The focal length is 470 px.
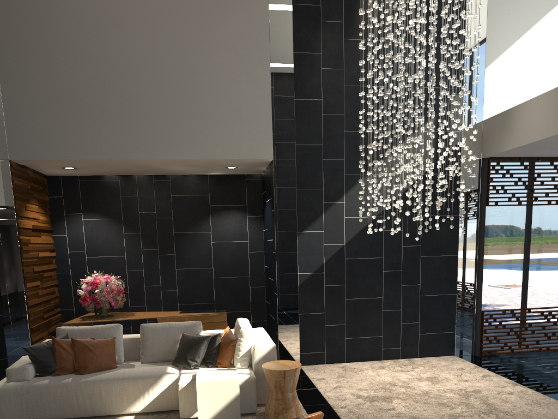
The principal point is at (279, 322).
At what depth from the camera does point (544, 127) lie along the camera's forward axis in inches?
209

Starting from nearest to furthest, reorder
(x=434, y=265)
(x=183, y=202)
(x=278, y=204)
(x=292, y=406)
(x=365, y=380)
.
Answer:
(x=292, y=406) → (x=365, y=380) → (x=278, y=204) → (x=434, y=265) → (x=183, y=202)

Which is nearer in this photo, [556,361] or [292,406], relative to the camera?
[292,406]

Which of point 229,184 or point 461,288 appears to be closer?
point 461,288

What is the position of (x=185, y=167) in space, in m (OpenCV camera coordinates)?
(-1.31, -2.16, 6.54)

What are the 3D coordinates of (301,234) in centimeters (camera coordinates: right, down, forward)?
(30, -119, 633)

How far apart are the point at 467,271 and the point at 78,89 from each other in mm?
5636

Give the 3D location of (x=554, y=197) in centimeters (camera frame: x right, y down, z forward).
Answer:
(398, -180, 679)

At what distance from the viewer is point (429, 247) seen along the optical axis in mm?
6635

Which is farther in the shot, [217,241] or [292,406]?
[217,241]

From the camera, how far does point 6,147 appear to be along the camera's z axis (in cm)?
563

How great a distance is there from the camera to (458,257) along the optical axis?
6.72 metres

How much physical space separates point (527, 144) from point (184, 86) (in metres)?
4.24

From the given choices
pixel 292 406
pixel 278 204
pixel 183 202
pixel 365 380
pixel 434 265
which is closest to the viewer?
pixel 292 406

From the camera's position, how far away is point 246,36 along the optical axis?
5.84 meters

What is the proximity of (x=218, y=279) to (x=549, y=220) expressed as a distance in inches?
197

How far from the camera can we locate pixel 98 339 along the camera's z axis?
17.2 feet

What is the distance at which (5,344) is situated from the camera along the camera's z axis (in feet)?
19.6

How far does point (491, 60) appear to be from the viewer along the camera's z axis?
6.34m

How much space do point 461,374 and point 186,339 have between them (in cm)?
346

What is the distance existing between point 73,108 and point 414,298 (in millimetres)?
5060

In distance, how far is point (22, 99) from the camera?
5573 millimetres

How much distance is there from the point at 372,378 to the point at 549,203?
368 centimetres
